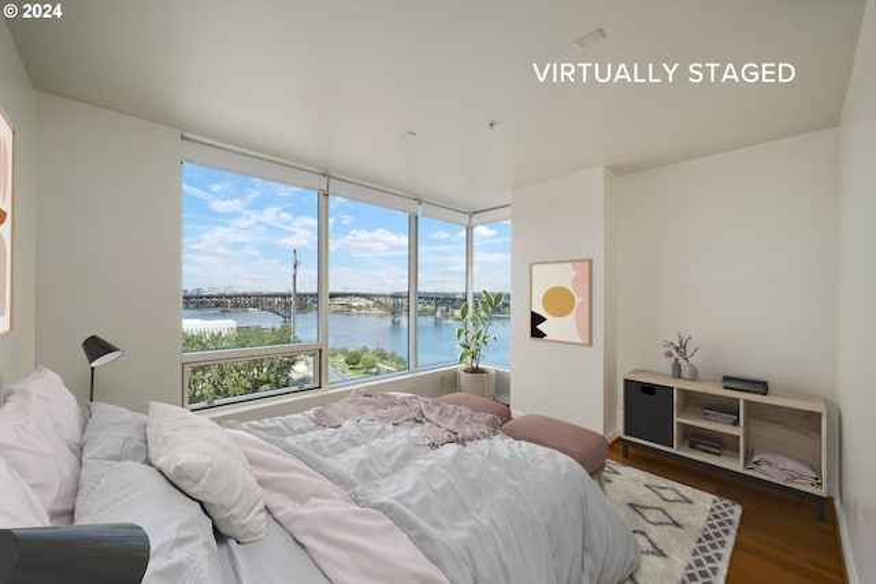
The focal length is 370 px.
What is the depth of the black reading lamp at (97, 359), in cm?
191.8
